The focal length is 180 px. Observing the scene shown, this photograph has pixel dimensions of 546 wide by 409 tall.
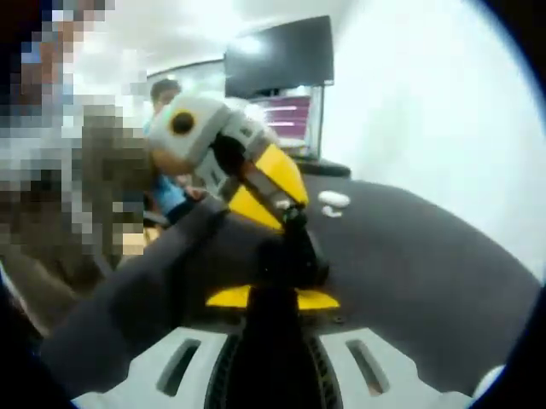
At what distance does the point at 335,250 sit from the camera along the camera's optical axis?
18.4cm

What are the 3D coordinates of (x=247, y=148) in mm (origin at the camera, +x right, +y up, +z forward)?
(-22, 47, 142)

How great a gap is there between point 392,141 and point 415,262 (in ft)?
2.760

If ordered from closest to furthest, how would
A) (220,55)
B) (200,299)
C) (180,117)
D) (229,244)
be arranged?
(200,299) → (180,117) → (229,244) → (220,55)

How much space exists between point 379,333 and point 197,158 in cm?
22.4

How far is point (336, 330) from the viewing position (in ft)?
0.202

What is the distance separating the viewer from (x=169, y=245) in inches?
6.57

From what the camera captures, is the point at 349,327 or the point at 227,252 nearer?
the point at 349,327

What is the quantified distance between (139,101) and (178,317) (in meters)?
3.577

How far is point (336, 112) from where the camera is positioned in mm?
1579

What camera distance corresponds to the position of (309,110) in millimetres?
692

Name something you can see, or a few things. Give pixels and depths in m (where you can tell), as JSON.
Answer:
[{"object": "white oval earphone case", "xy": [333, 199], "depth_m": 0.332}, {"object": "small black rounded charging case", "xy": [294, 256]}]

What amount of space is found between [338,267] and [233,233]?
4.85 inches

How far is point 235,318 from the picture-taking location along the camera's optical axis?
0.073 m

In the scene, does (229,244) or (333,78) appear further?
(333,78)

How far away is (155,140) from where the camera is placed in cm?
15.2

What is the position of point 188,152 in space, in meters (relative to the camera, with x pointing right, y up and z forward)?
(-0.089, 0.055, 0.166)

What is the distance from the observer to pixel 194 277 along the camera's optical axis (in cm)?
12.8
